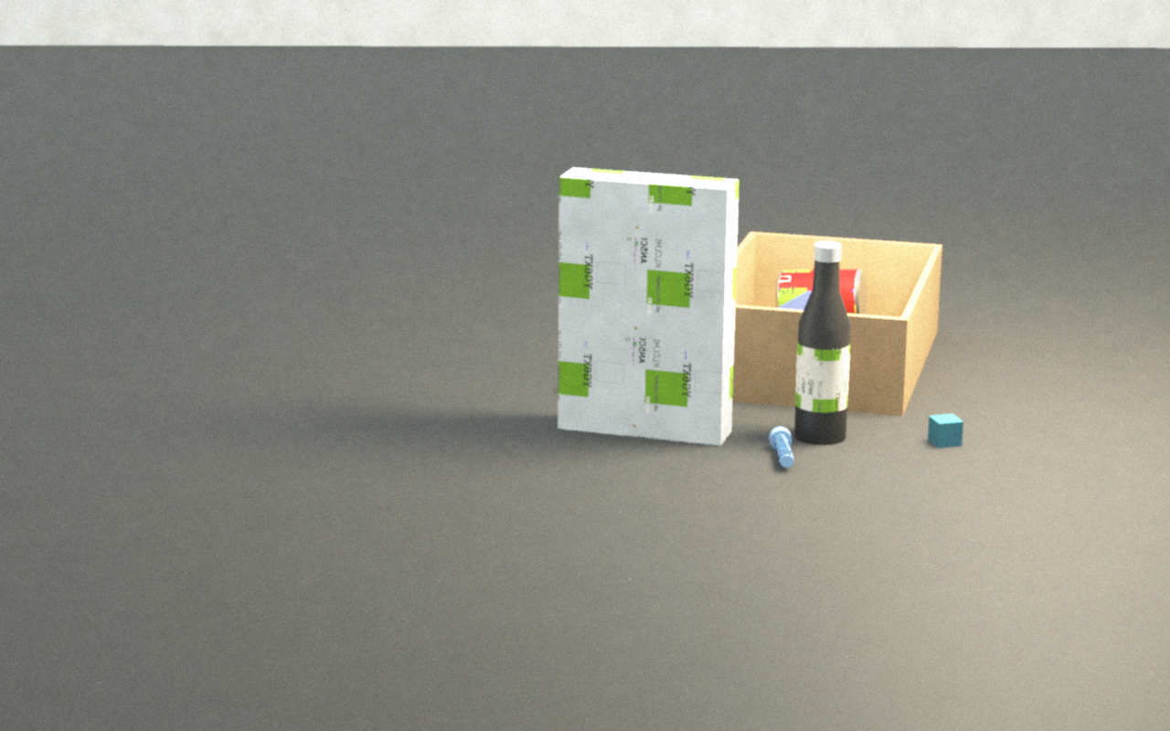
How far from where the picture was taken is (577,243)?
2.662 m

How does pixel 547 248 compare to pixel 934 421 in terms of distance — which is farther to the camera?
pixel 547 248

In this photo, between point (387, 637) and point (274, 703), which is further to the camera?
point (387, 637)

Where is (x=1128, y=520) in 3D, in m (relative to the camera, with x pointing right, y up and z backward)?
(0.575, -0.164, -2.461)

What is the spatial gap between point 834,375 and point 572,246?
0.335 metres

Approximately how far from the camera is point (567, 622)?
7.182 ft

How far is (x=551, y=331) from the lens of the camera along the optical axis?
3128 mm

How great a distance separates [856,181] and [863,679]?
206.1 centimetres

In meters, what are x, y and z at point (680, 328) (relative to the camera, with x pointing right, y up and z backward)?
(0.109, 0.042, -2.654)

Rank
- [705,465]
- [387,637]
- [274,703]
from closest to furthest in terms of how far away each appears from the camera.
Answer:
[274,703], [387,637], [705,465]

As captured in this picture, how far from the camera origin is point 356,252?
352.7 cm

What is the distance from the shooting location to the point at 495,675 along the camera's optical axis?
2075 millimetres

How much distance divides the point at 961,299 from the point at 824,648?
49.42 inches

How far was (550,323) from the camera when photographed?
316.6cm

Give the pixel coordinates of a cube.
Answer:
(945, 430)

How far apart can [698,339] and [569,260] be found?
0.573 feet

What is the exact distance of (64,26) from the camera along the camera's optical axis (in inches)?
209.87

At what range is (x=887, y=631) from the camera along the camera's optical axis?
2175 mm

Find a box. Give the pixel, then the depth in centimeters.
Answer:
(646, 304), 265.8 centimeters
